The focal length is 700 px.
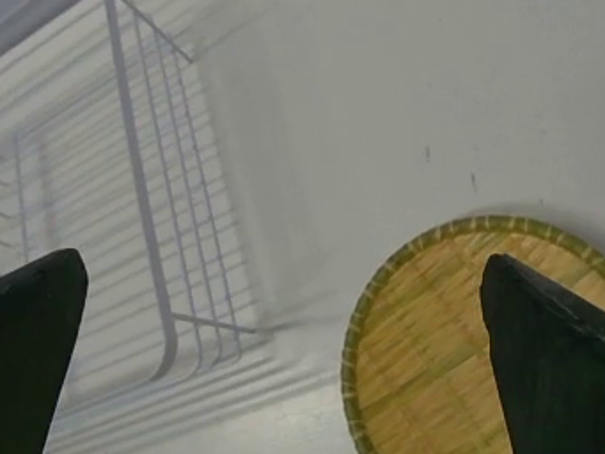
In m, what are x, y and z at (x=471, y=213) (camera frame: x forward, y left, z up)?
(0.428, -0.103, 0.008)

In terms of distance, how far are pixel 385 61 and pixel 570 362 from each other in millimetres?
402

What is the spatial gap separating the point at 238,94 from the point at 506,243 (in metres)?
0.244

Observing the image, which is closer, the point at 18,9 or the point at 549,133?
the point at 549,133

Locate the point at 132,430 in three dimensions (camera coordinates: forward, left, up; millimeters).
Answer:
(532, 128, -152)

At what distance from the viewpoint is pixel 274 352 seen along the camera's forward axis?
1.578ft

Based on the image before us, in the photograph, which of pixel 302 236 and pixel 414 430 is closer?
pixel 414 430

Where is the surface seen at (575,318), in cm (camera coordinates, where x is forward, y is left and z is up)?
(10.4, -4.1, -1.4)

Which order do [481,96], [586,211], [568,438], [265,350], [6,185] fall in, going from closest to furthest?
[568,438] < [586,211] < [481,96] < [265,350] < [6,185]

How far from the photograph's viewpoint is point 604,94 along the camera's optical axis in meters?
0.400

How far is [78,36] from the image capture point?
65.4 cm

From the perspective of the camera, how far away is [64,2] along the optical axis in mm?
666

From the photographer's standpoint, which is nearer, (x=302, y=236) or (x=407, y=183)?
(x=407, y=183)

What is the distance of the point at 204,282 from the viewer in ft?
1.710

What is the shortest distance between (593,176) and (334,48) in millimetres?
205

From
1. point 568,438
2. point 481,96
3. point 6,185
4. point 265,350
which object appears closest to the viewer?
point 568,438

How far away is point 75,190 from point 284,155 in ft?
0.712

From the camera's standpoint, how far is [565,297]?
115 millimetres

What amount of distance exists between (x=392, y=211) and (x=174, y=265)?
0.183m

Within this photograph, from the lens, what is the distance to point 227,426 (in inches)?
19.26

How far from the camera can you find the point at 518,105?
1.391 ft

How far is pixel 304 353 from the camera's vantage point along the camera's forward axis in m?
0.469
